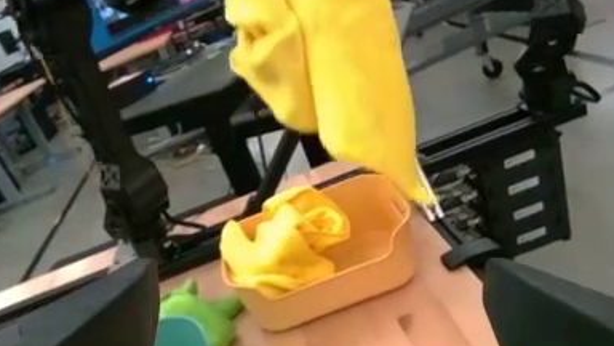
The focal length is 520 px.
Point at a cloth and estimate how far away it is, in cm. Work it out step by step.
Pixel: (275, 260)
Edge pixels: (227, 266), (346, 218)
Size in the image = sqrt((346 - 227)**2 + (266 - 218)**2) = 128 px
True size ~ 14.4 cm
Depth = focal length * true size / size in the image = 520 * 14.4 / 128 = 58.5 cm
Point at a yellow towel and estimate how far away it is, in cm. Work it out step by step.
Pixel: (317, 58)
Edge pixels: (258, 92), (402, 60)
Size in the image = sqrt((402 - 258)**2 + (92 - 60)**2) = 148 px
True size ~ 11.2 cm
Depth = focal length * true size / size in the image = 520 * 11.2 / 148 = 39.4 cm
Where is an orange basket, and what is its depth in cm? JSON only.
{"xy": [381, 215], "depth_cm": 62.4}
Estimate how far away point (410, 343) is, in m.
0.481
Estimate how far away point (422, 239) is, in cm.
61.8
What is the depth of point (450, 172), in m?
0.761
